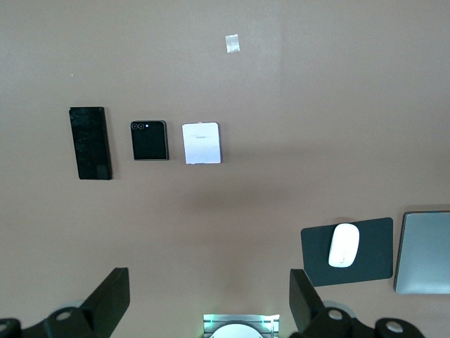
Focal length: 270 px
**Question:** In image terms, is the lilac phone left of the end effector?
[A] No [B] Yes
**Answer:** [B] Yes

